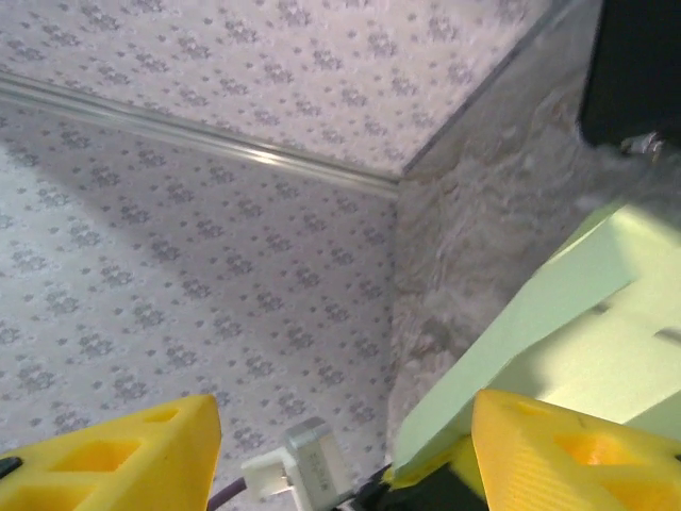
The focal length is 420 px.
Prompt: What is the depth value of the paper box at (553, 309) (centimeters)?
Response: 15.9 centimeters.

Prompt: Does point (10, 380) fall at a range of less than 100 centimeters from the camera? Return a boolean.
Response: True

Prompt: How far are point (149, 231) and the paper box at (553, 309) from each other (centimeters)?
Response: 71.8 centimeters.

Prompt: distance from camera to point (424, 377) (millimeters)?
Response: 624 millimeters.

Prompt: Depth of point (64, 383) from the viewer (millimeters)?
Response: 622 millimeters.

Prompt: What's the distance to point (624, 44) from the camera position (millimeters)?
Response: 310 millimeters.

